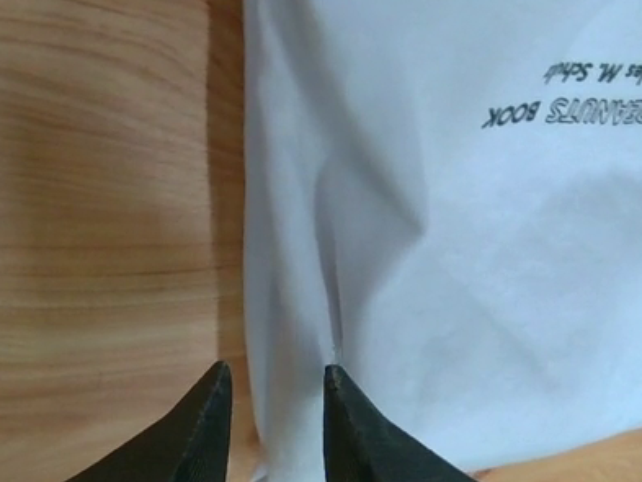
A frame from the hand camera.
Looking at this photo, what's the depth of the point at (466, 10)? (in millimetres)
150
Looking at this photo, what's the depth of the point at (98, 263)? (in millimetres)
157
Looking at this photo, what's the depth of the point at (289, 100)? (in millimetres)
149
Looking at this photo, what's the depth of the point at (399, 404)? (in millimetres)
166
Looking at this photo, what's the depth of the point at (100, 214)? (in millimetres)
154
